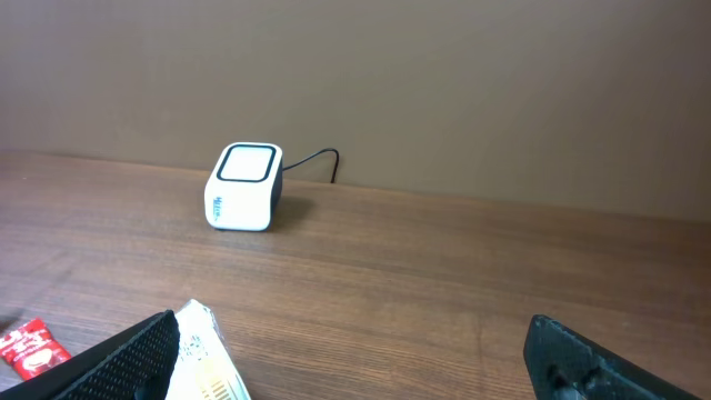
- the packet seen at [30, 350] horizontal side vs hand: left
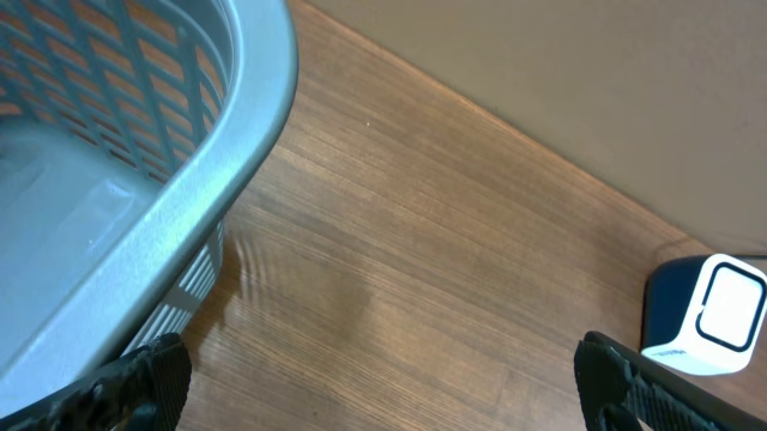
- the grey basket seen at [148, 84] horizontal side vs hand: left
